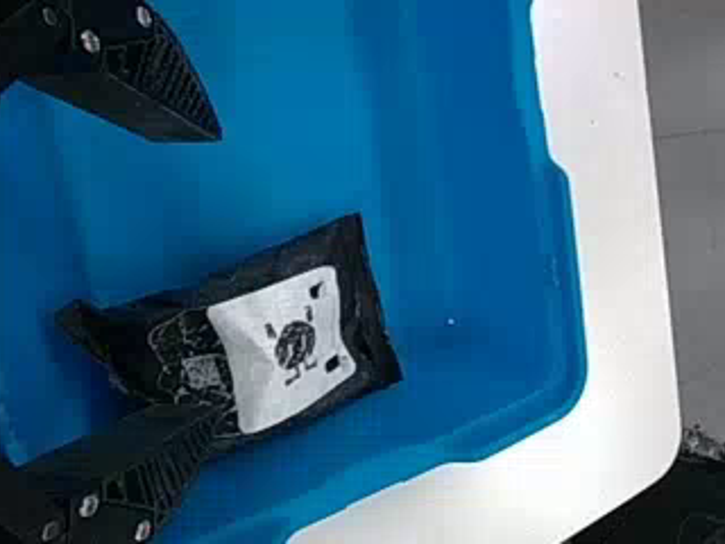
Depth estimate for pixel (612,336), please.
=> 0.358 m
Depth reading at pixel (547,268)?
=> 0.233 m
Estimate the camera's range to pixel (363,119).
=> 0.270 m
